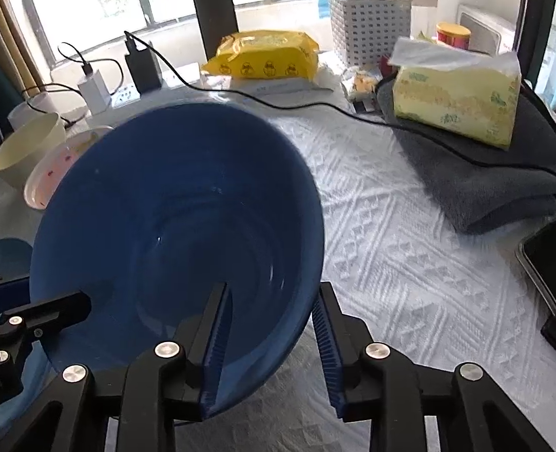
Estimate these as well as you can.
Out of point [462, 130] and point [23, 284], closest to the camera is point [23, 284].
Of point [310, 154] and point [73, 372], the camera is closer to point [73, 372].
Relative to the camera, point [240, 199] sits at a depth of 19cm.
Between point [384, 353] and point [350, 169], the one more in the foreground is point [384, 353].
